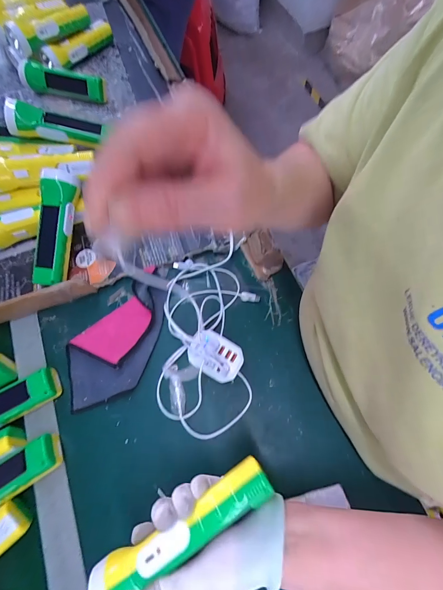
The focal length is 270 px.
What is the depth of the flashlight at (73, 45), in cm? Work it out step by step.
Endpoints: (42, 63), (111, 29)
True size ≈ 16.2 cm
Apparent size = √((111 − 42)² + (63 − 29)²) = 77 px
Depth = focal length × true size ÷ apparent size = 270 × 16.2 ÷ 77 = 56.8 cm
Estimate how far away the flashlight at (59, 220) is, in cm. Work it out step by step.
Endpoints: (61, 169), (52, 285)
True size ≈ 17.4 cm
Apparent size = √((61 − 52)² + (285 − 169)²) = 116 px
Depth = focal length × true size ÷ apparent size = 270 × 17.4 ÷ 116 = 40.5 cm
